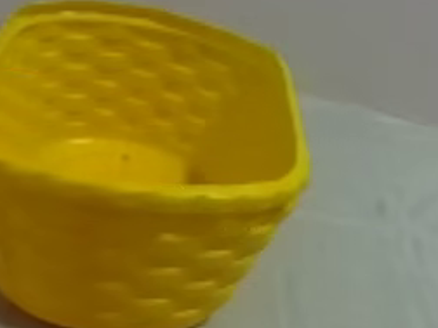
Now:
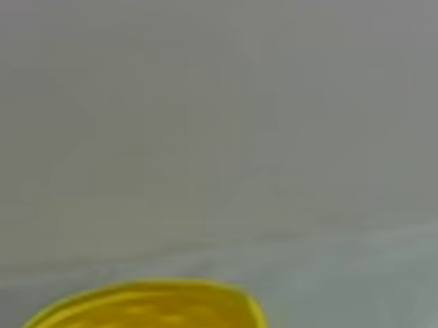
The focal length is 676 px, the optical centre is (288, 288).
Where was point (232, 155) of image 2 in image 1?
out of view
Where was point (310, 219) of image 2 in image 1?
[325, 79]
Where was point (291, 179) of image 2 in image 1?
[322, 29]
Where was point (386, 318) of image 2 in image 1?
[385, 177]
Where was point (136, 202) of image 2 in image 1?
out of view
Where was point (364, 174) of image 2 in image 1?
[393, 51]
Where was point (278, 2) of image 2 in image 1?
out of view
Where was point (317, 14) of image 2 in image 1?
out of view
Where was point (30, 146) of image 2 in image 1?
out of view
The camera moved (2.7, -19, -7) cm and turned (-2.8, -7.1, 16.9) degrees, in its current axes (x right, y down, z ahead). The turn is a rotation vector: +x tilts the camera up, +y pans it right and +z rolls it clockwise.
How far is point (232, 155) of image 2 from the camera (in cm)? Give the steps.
In image 1: out of view, so can't triangulate
Depth by eye ≈ 67.1 cm
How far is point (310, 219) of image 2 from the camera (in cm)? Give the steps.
In image 1: (325, 79)
Lens distortion: too large to triangulate
Depth by eye ≈ 73.4 cm
